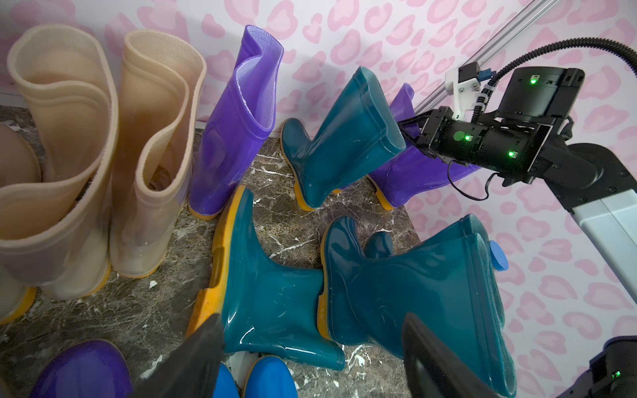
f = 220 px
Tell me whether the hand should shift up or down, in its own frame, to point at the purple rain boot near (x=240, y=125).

up

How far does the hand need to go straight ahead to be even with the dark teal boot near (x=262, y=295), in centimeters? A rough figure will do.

20cm

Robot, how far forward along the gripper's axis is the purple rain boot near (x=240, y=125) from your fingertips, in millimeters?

154mm

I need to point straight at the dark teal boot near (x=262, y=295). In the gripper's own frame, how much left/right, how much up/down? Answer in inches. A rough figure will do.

left: 3in, then down: 8in

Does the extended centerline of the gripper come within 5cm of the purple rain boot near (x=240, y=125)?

no

